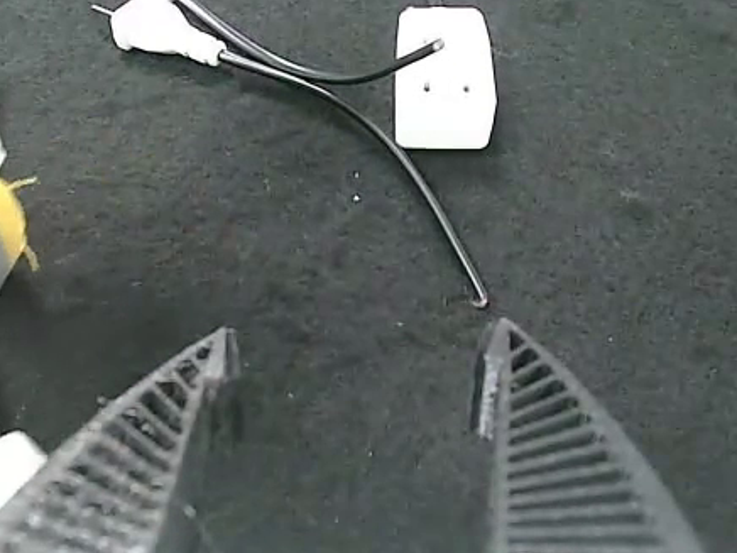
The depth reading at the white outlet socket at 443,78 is 24 centimetres.
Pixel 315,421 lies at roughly 20 centimetres from the camera.
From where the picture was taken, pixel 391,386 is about 21 centimetres away.
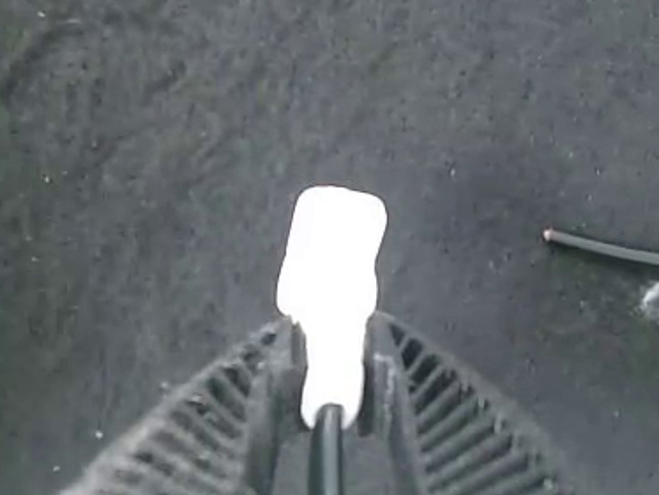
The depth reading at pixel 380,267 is 18 centimetres.
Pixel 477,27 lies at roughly 18 centimetres from the camera.
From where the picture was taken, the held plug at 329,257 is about 14 centimetres away.
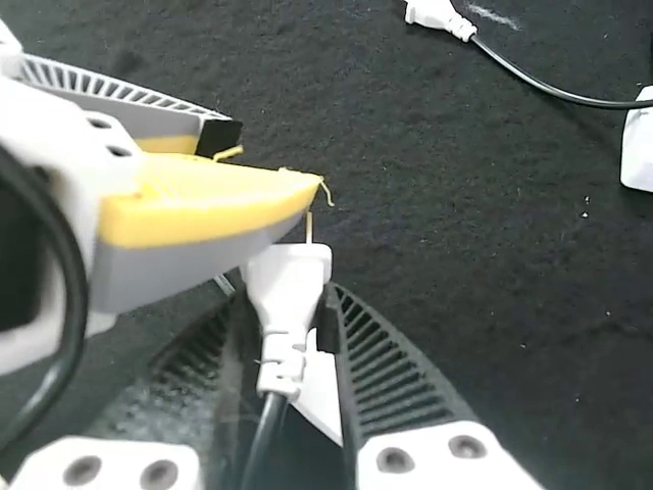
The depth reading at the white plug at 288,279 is 12 centimetres.
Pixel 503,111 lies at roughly 24 centimetres from the camera.
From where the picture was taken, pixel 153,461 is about 7 centimetres away.
